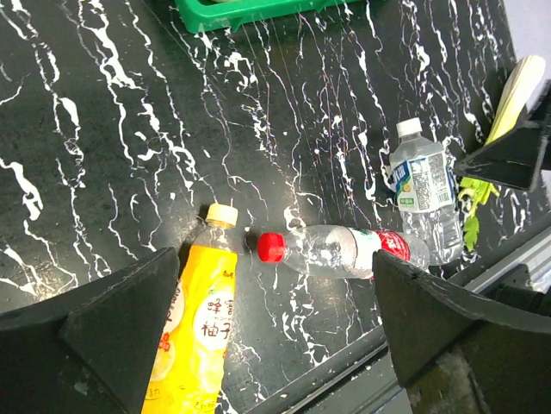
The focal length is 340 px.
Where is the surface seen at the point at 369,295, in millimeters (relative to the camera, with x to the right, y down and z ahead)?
(129, 118, 464)

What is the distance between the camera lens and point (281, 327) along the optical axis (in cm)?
40.3

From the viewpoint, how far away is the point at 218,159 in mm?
374

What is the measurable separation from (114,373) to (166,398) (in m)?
0.230

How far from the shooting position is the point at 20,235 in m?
0.293

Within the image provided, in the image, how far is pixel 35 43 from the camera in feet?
0.992

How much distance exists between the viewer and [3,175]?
28.9 cm

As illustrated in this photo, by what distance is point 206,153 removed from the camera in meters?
0.368

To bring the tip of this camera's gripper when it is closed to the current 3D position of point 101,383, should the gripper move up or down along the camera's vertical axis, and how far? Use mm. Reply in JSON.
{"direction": "down", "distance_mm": 25}

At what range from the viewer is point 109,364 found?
0.090m

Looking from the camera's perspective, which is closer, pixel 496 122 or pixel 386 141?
pixel 386 141

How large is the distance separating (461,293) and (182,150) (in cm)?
31.8

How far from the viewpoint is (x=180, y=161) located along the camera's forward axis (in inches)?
14.01

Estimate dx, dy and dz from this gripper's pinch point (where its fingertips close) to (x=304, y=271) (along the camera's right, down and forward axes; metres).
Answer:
(0.032, 0.048, 0.224)

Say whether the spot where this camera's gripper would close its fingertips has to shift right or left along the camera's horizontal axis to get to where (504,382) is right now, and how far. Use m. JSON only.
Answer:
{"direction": "right", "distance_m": 0.045}

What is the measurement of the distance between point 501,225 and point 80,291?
69.0 cm

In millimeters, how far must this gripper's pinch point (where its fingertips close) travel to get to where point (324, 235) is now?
228

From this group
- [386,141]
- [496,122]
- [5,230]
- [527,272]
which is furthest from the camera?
[527,272]

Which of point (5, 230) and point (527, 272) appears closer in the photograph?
point (5, 230)

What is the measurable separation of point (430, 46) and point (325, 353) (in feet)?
1.620

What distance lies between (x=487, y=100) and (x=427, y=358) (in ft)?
2.131

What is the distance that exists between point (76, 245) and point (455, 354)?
0.327 metres

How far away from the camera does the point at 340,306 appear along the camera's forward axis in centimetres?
44.1

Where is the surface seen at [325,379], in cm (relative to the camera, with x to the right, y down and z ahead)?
(6.2, 21.8, 43.2)

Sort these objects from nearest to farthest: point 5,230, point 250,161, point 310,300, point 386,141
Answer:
1. point 5,230
2. point 250,161
3. point 310,300
4. point 386,141

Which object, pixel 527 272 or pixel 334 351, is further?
pixel 527 272

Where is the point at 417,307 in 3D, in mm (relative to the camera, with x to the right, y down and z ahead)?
(42, 29, 99)
